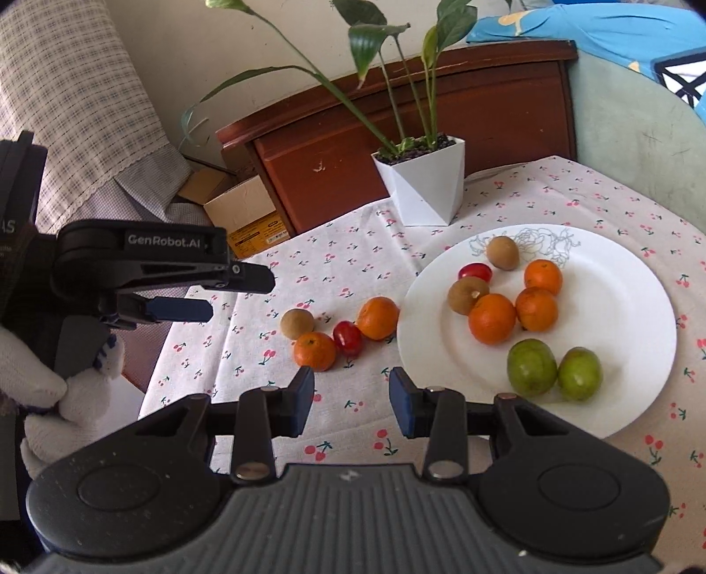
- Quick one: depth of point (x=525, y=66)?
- 303 mm
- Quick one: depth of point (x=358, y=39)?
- 145 mm
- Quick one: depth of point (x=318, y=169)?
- 385 mm
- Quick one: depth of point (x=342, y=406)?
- 212 mm
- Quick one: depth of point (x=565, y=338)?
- 180 mm
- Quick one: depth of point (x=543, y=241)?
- 245 mm
